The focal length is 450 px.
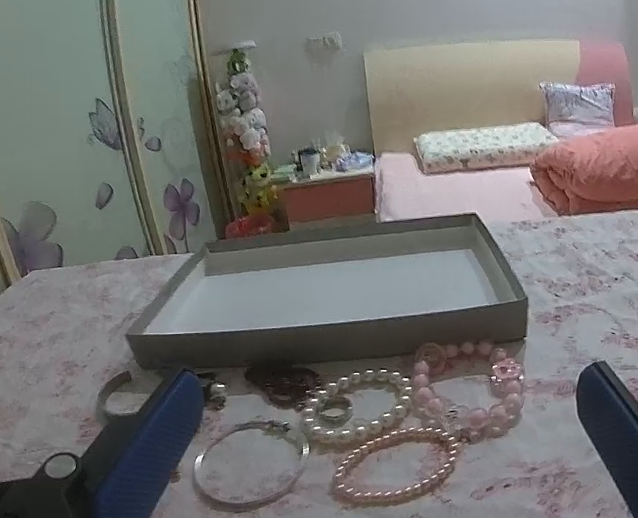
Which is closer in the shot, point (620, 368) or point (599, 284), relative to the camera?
point (620, 368)

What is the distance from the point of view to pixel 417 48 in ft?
6.88

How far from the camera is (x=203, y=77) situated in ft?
7.51

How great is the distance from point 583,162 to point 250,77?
1.66m

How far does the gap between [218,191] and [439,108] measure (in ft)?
4.19

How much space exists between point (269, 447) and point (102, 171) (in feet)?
4.93

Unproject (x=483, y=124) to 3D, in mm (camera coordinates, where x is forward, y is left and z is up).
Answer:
(2167, -845, 706)

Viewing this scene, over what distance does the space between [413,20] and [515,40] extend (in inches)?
21.67

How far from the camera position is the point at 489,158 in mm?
1824

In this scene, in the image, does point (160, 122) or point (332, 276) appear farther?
point (160, 122)

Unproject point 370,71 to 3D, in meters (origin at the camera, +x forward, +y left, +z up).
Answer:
(2.174, -0.245, 0.964)

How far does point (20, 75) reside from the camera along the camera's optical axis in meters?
1.04

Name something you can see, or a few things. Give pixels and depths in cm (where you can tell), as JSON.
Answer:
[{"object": "white pearl bracelet", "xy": [358, 412]}, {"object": "thin silver bangle", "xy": [251, 467]}, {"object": "empty grey tray", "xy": [321, 337], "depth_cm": 32.8}, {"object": "silver cuff", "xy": [116, 398], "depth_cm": 33.7}]

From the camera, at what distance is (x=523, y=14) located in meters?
1.97

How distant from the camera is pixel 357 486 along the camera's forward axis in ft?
0.74

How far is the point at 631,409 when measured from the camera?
73 millimetres

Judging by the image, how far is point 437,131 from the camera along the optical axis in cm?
221.9

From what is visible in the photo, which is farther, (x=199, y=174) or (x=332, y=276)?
(x=199, y=174)
